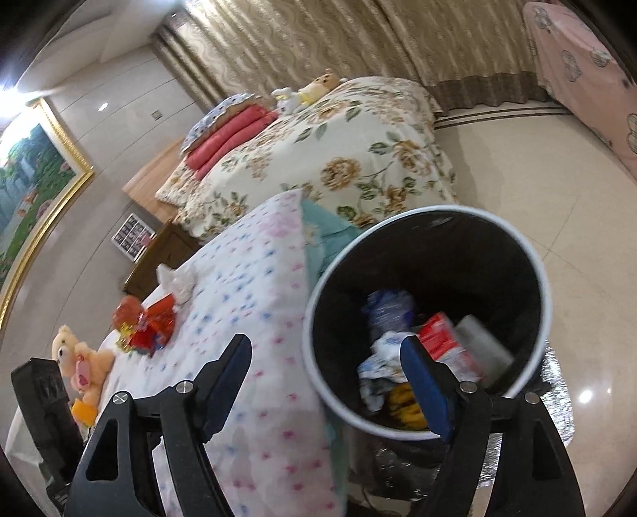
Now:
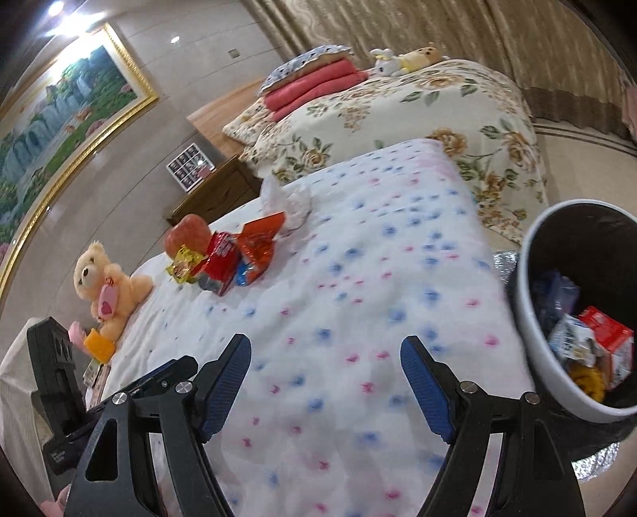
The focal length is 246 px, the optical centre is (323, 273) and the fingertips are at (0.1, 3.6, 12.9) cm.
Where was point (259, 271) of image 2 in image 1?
[166, 337]
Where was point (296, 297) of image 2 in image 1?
[181, 353]
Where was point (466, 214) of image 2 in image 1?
[272, 272]
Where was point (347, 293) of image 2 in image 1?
[199, 348]
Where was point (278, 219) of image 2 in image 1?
[169, 299]
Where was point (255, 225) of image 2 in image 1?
[154, 307]
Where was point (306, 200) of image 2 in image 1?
[190, 278]
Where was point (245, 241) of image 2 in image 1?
[153, 319]
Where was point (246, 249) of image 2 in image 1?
[154, 324]
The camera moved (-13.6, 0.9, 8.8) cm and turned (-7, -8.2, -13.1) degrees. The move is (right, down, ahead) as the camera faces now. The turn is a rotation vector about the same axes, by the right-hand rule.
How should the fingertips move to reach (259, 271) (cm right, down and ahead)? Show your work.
Same point in image 1: (166, 337)
Lens distortion: too large to triangulate
Depth by eye ≈ 25.7 cm
Right of the camera ≈ -6.9 cm
Down from the camera ≈ -0.2 cm
Offset = (right, down, depth) − fingertips = (-6.9, -0.2, 25.7) − (0.1, 3.6, 12.9) = (-7.0, -3.8, 12.8) cm
Between the fingers? no
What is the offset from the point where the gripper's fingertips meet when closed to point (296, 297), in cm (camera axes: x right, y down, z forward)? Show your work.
Same point in image 1: (181, 353)
Lens distortion: too large to triangulate
Depth by eye ≈ 21.4 cm
Right of the camera = (x − centre x) × depth / focal length = (296 − 323) × 21.4 / 246 = -2.3 cm
Down from the camera = (y − centre y) × depth / focal length = (297 − 273) × 21.4 / 246 = 2.1 cm
Offset = (right, down, depth) − fingertips = (-2.3, 2.1, 21.4) − (0.1, 3.6, 12.9) = (-2.4, -1.5, 8.5) cm
Between the fingers? no
